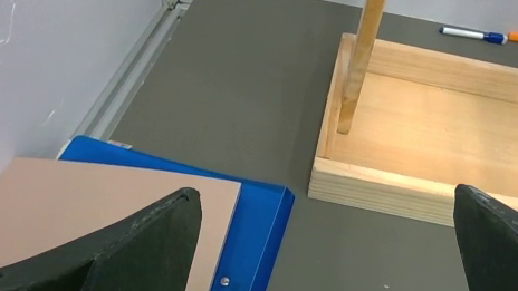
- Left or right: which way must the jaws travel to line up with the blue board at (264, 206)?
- Left.
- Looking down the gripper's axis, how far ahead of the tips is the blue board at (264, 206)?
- 15.0 cm.
